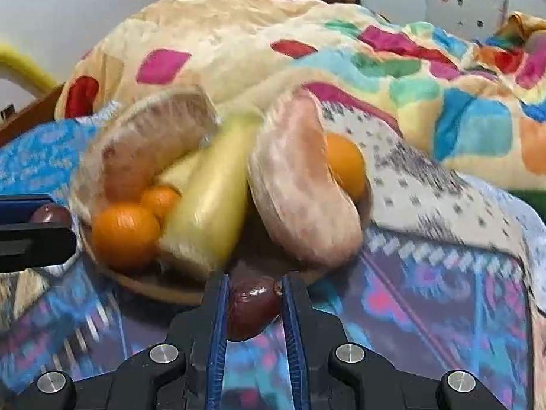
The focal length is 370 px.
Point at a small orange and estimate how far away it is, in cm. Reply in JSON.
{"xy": [125, 231], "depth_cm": 17.4}
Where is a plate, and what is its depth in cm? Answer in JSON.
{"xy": [256, 256], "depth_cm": 19.4}
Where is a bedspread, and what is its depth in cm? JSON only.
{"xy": [539, 114], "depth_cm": 43.2}
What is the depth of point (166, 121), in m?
0.220
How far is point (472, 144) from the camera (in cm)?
41.5
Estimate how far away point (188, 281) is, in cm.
18.2
